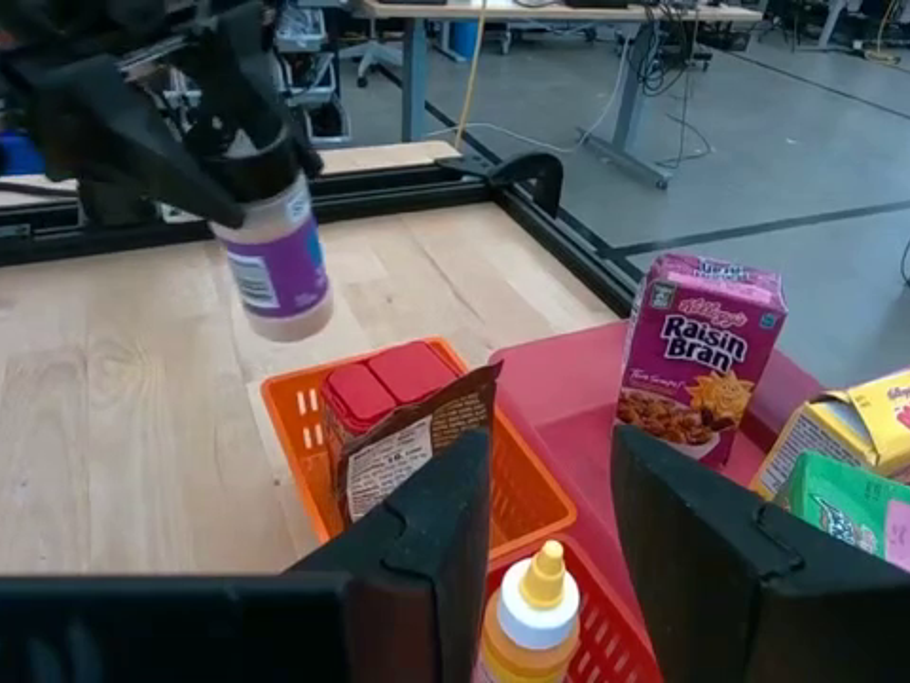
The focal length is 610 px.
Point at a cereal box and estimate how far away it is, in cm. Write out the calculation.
Location: (706, 319)
Opposite edges: (630, 324), (758, 377)
Span in the image = √((758 - 630)² + (377 - 324)²) = 139 px
Physical span ≈ 7.6 cm
Depth = focal length · physical span / span in the image = 610 · 7.6 / 139 = 33.4 cm
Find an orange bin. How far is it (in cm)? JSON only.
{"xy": [533, 511], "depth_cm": 30.8}
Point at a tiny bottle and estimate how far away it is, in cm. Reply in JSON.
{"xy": [529, 632], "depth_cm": 20.0}
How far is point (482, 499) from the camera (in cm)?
8.4
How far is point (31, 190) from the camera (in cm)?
57.8
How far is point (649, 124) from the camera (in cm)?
366.1
